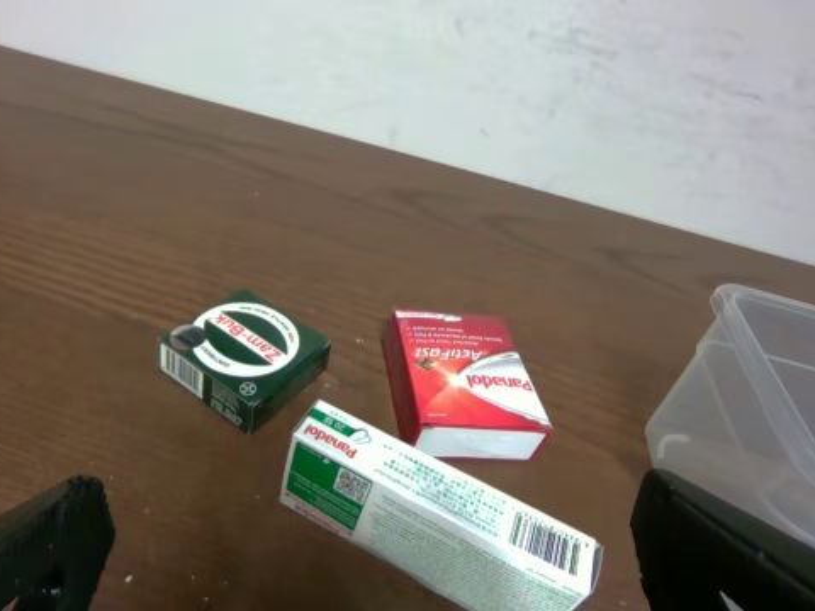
Closer to the TCP: the long white-and-green box located at x=488, y=552 or the green square box located at x=243, y=355?
A) the long white-and-green box
B) the green square box
A) the long white-and-green box
Is the gripper currently to the right of the red box located at x=466, y=399, so that it must move left?
A) No
B) Yes
A) No
How far forward must the end effector still travel before its fingertips draw level with the red box located at x=466, y=399?
A) 16.1 centimetres
B) 3.9 centimetres
C) 1.9 centimetres
D) 7.9 centimetres
A) 16.1 centimetres
